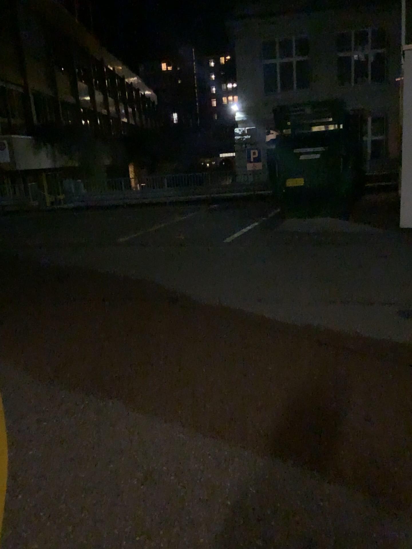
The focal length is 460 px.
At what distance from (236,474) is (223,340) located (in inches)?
71.6

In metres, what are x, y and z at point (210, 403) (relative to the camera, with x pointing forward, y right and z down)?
(2.96, 0.03, 0.87)

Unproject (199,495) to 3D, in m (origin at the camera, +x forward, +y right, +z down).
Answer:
(2.12, -0.03, 1.05)

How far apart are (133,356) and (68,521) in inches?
72.0

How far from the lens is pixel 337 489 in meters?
2.10

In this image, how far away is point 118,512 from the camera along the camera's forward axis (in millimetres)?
2037

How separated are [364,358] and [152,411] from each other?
1.70 metres

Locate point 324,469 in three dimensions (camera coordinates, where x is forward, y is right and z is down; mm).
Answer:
(2240, 582, 985)

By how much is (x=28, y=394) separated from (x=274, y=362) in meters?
1.82

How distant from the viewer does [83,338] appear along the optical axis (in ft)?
14.0

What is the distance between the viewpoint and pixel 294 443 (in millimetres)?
2459

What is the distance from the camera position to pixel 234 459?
7.80 ft

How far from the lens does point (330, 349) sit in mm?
3742

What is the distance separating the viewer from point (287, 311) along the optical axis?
4766 mm

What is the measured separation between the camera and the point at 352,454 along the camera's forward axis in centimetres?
234

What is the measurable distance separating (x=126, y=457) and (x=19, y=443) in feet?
2.17

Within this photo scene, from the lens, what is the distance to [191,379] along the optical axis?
10.9ft
